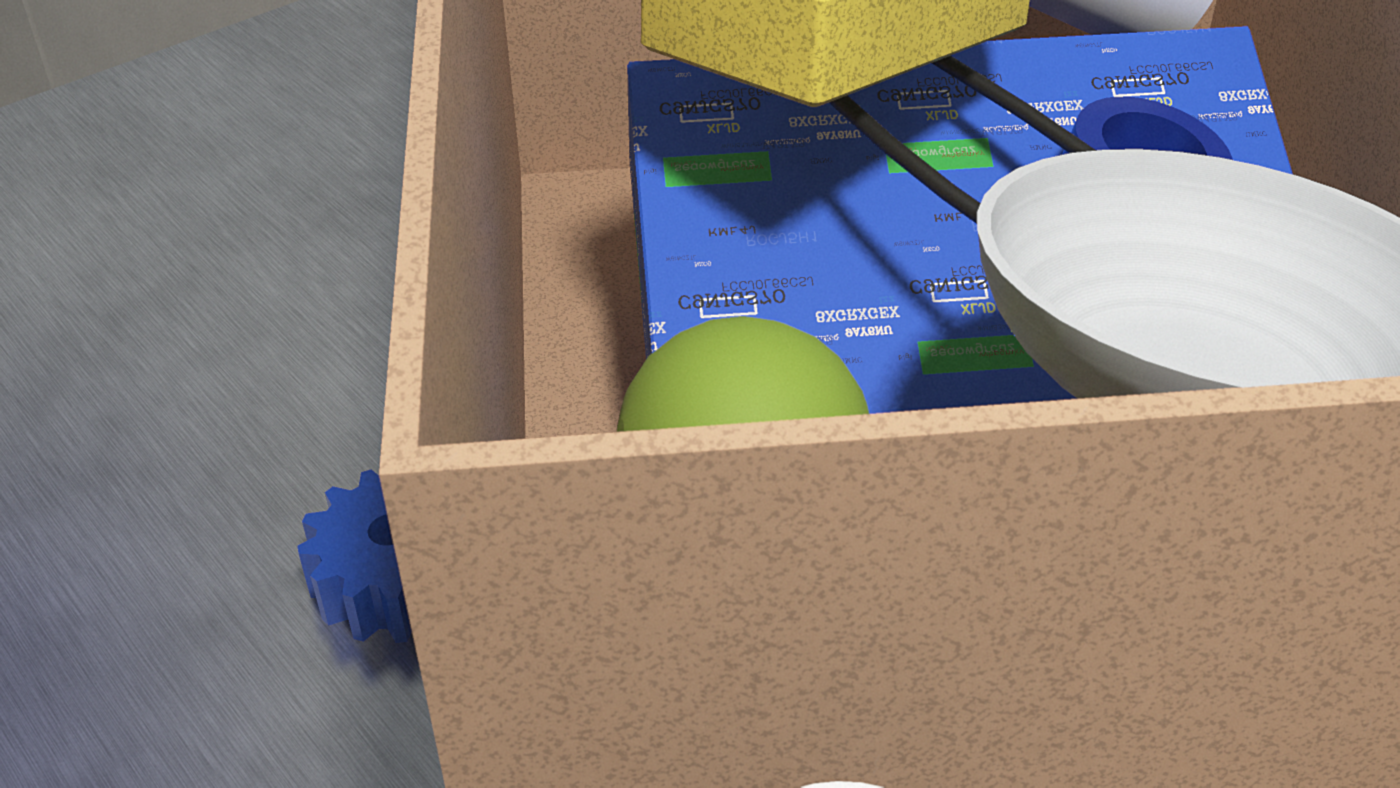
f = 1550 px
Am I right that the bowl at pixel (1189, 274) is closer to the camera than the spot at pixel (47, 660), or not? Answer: Yes.
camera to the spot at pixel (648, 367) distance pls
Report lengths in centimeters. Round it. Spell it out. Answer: Thirty-three centimetres.
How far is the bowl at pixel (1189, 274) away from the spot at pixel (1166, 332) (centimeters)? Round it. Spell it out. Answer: Two centimetres.
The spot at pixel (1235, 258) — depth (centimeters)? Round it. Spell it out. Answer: Thirty-eight centimetres.
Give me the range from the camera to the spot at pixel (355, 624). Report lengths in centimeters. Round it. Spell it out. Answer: Forty-seven centimetres.
